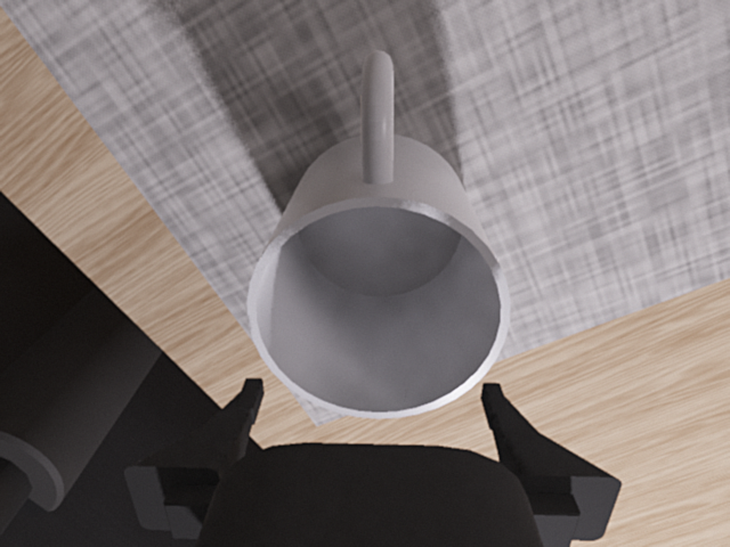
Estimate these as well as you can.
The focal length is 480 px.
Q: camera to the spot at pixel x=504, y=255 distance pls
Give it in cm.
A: 24.4 centimeters
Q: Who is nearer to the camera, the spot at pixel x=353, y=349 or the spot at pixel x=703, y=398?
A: the spot at pixel x=353, y=349
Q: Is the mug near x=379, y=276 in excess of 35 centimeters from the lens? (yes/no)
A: no
